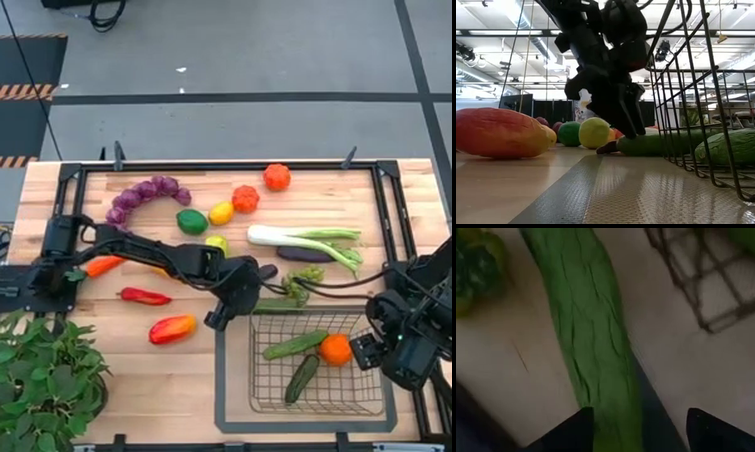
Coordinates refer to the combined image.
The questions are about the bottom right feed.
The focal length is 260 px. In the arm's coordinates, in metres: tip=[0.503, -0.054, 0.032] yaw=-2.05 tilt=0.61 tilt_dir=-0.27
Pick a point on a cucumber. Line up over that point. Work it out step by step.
Cucumber: pixel (591, 361)
Going straight down, the gripper lands at: (649, 426)
Error right in the picture: about -0.025 m
Error up in the picture: about 0.028 m
Picture right, in the arm's axes = (cos(yaw), sin(yaw)) = (cos(-2.05), sin(-2.05)) = (-0.461, -0.887)
Picture up, in the arm's axes = (-sin(yaw), cos(yaw)) = (0.887, -0.461)
Move = error right * picture right + error up * picture up = -0.025 * (-0.461, -0.887) + 0.028 * (0.887, -0.461) = (0.036, 0.009) m
Target = tip + move = (0.503, -0.054) + (0.036, 0.009) = (0.539, -0.045) m
Distance to move = sqrt(0.036^2 + 0.009^2) = 0.037 m
Already lined up (within 0.02 m)? 0.037 >= 0.02, so no
